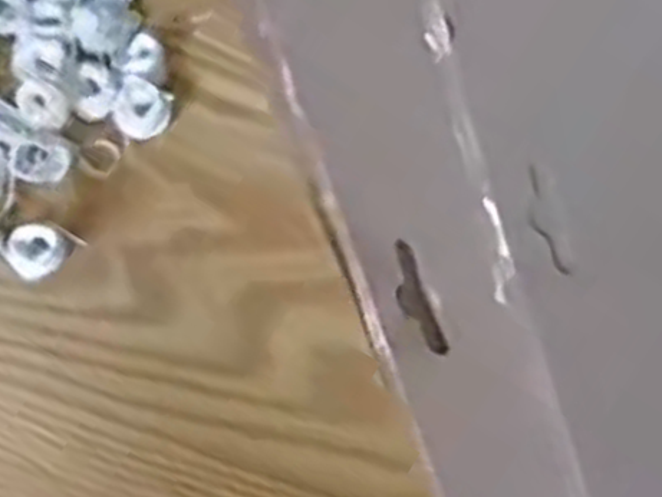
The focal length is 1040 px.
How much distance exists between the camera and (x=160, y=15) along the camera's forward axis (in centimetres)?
41.9

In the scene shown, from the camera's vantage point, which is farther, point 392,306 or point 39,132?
point 39,132

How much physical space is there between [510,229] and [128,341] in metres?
0.176

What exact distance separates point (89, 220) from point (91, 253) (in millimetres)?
13

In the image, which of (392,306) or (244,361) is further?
(244,361)

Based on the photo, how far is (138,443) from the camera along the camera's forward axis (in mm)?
358

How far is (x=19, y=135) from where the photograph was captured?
0.393m

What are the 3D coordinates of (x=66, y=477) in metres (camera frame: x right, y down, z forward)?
(-0.089, 0.078, 0.356)

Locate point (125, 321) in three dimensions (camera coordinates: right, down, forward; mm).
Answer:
(-72, 26, 374)

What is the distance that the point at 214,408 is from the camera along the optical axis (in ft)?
1.179

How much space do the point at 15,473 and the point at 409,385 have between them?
18.5cm

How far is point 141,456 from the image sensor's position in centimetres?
35.7

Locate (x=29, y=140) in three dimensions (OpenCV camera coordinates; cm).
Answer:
(-11.1, -4.0, 39.4)

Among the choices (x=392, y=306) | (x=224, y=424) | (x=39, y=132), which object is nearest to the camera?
(x=392, y=306)

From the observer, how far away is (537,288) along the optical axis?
24.1 centimetres

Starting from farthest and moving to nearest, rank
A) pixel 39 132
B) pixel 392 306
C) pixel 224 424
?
1. pixel 39 132
2. pixel 224 424
3. pixel 392 306

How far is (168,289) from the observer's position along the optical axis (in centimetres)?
37.5

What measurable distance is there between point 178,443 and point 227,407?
2.0 cm

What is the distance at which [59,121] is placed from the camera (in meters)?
0.396

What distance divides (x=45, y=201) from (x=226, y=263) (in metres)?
0.073

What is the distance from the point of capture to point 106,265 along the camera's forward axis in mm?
381

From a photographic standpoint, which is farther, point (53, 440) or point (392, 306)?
point (53, 440)

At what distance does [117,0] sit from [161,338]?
13.4cm
